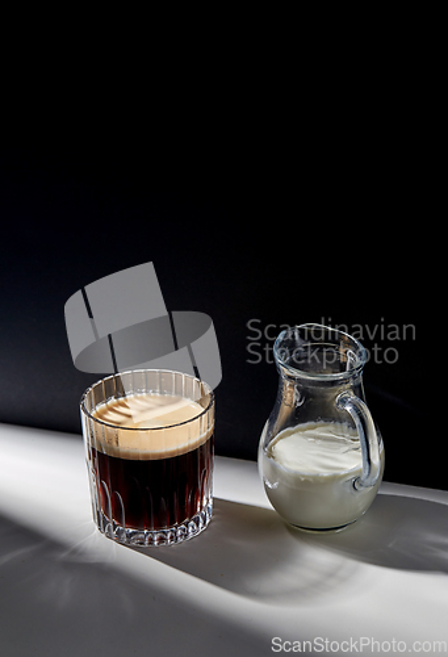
Input: So how far away from us is the glass jug near x=319, y=431 in this picture, in millimeters?
Output: 614 mm.
Input: Say whether the coffee foam near x=150, y=426 is located less than 1100 mm from the camera that shot this. Write 1 for yes and 0 for no.
Output: 1
Input: Less than 400 mm between the lens and the glass of coffee near x=150, y=455? Write 1 for yes and 0 for no.
Output: 0
Input: What's the z-distance of point x=354, y=506 from the camera, in millimeters?
Output: 601 mm.
